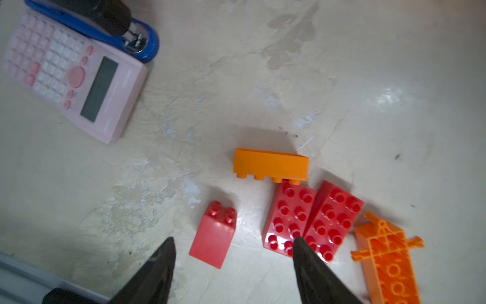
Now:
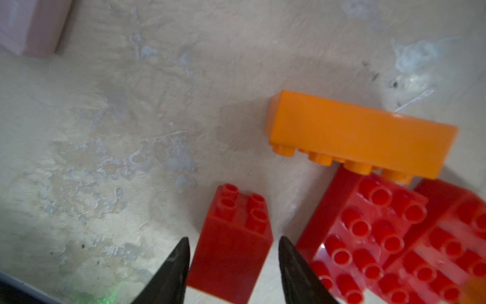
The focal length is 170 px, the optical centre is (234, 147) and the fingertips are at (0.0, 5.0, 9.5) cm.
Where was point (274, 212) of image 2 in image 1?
[247, 211]
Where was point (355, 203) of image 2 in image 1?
[282, 198]
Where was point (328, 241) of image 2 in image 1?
[273, 221]
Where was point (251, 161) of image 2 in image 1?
[230, 183]
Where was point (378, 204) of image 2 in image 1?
[290, 197]
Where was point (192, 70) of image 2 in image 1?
[194, 139]
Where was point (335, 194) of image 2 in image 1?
[275, 196]
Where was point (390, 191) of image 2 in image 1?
[294, 189]
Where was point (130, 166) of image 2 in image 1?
[161, 195]
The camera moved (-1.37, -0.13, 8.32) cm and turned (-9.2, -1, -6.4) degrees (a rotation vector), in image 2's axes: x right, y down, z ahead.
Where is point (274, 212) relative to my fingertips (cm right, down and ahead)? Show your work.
Same point in image 1: (247, 211)
Lens distortion: small
Corrected for the turn = (247, 211) rotated by (9.2, 1, 6.4) degrees = (244, 183)
Disparity in x = 244 - 274 = -30 px
Pixels from centre = 244 - 234 = 10 px
Depth = (focal length * move right - pixels from centre * move ahead) / disparity = (170 * (-1.37) - 10 * 8.32) / (-30) = (-232.9 - 83.2) / (-30) = -316.1 / (-30) = 10.5 cm
Right of the camera ~ 2.5 cm
Down from the camera ~ 3.8 cm
From the fingertips = (right, down, depth) - fingertips = (2.5, 3.8, 10.5) - (0.0, 5.0, 9.5) = (2.5, -1.2, 1.0) cm
Would closing now pinch that exact spot? maybe
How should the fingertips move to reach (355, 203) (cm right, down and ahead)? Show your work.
Same point in image 1: (282, 198)
Lens distortion: small
Corrected for the turn = (282, 198) rotated by (9.2, 1, 6.4) degrees = (279, 175)
Disparity in x = 279 - 355 = -76 px
Pixels from centre = 279 - 234 = 45 px
Depth = (focal length * move right - pixels from centre * move ahead) / disparity = (170 * (-1.37) - 45 * 8.32) / (-76) = (-232.9 - 374.4) / (-76) = -607.3 / (-76) = 8.0 cm
Right of the camera = (x - centre x) * depth / focal length = (355 - 234) * 8.0 / 170 = 5.7 cm
Down from the camera = (y - centre y) * depth / focal length = (203 - 147) * 8.0 / 170 = 2.6 cm
From the fingertips = (right, down, depth) - fingertips = (5.7, 2.6, 8.0) - (0.0, 5.0, 9.5) = (5.7, -2.4, -1.5) cm
Would closing now pinch that exact spot? no
